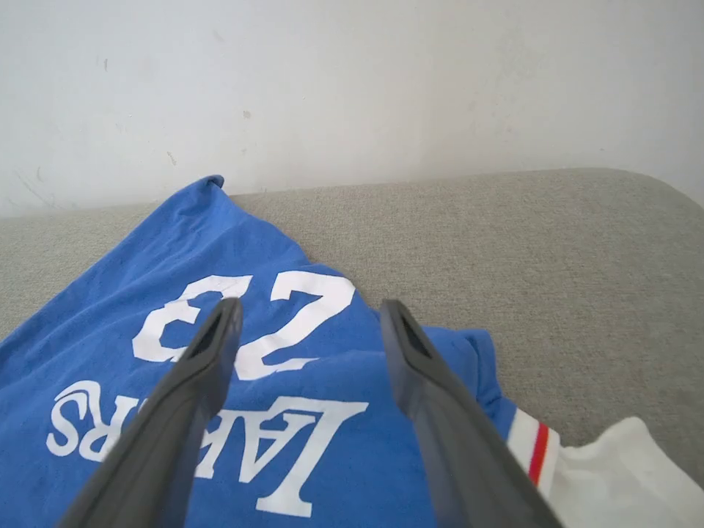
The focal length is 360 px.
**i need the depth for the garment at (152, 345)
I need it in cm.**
From where the picture was taken, the garment at (152, 345) is about 21.7 cm away.

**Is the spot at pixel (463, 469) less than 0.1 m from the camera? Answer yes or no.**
yes

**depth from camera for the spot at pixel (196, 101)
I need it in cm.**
The spot at pixel (196, 101) is at a depth of 42.1 cm.

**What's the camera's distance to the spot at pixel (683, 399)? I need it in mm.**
Measured from the camera, the spot at pixel (683, 399) is 199 mm away.

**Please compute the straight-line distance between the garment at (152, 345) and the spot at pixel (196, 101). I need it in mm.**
Measured point to point, the garment at (152, 345) and the spot at pixel (196, 101) are 328 mm apart.

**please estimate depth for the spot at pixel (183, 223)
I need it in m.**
The estimated depth of the spot at pixel (183, 223) from the camera is 0.321 m.

